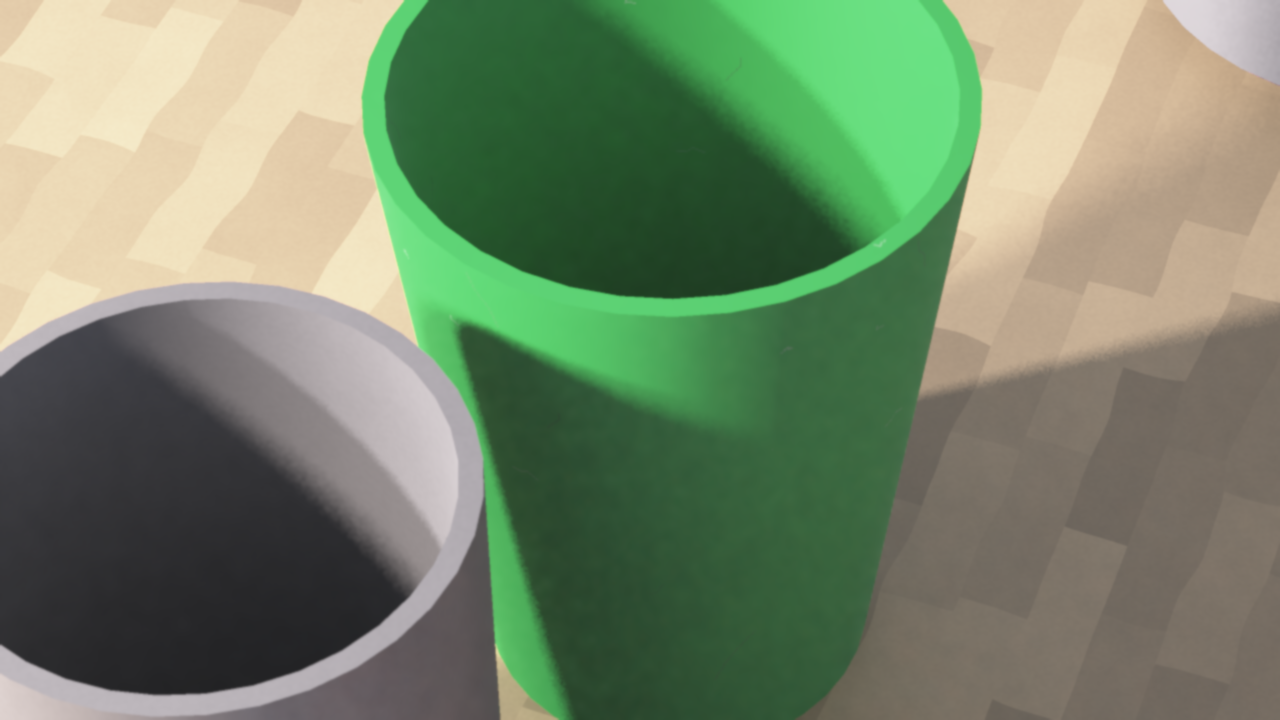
the spot at pixel column 695, row 152–the cup at column 686, row 420 distance: 7.3 centimetres.
the spot at pixel column 665, row 286–the spot at pixel column 676, row 555 distance: 6.5 centimetres.
the spot at pixel column 249, row 349–the spot at pixel column 32, row 347 distance: 2.8 centimetres.
the spot at pixel column 877, row 242–the spot at pixel column 371, row 483 distance: 7.3 centimetres.
the spot at pixel column 249, row 349 observed depth: 47.9 centimetres.
range to the spot at pixel column 371, row 483: 49.0 centimetres.
